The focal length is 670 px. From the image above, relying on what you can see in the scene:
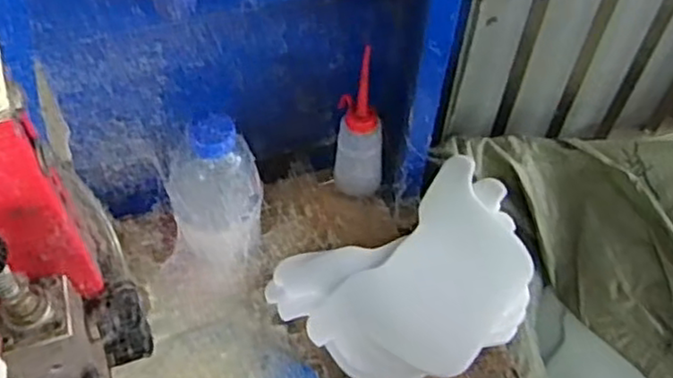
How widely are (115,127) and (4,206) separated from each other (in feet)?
1.334

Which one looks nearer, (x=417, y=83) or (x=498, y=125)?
(x=417, y=83)

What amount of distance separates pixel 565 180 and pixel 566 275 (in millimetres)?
130

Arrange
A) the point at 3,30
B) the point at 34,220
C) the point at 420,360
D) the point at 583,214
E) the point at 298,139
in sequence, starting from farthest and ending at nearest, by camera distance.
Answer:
the point at 583,214
the point at 298,139
the point at 420,360
the point at 3,30
the point at 34,220

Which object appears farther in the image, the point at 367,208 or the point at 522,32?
the point at 522,32

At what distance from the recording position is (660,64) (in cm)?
102.7

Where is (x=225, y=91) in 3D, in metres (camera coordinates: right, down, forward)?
(-0.113, -0.098, 0.681)

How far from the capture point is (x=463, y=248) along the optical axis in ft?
2.178

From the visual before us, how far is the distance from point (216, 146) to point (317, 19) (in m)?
0.175

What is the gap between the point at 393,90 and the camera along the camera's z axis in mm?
730

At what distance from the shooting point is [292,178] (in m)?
0.758

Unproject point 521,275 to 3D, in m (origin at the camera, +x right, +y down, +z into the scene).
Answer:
(0.185, 0.087, 0.675)

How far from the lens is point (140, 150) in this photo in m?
0.708

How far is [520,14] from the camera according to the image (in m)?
0.796

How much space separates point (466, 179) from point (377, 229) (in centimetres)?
10.9

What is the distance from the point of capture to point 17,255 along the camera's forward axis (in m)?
0.310

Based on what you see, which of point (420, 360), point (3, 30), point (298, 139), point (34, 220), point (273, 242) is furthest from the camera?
point (298, 139)

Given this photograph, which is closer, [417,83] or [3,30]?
[3,30]

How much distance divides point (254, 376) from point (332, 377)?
7.2cm

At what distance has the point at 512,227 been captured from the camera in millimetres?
707

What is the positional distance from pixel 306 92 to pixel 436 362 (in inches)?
12.31

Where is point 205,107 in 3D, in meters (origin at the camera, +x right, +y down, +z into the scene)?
(-0.134, -0.083, 0.686)

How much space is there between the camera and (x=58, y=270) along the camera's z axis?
0.328 m
